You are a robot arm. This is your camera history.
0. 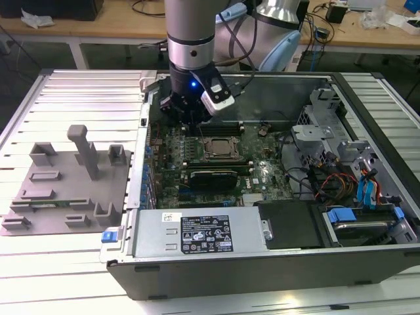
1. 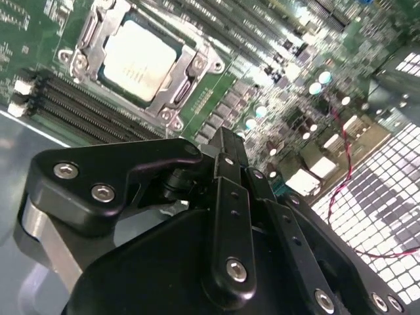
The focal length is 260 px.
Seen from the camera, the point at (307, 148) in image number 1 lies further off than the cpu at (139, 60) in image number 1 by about 35 mm.
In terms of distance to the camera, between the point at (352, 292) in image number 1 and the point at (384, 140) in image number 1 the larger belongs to the point at (384, 140) in image number 1.
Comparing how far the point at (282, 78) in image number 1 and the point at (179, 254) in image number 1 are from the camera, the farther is the point at (282, 78) in image number 1.
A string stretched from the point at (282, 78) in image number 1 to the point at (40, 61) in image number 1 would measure 175 mm.
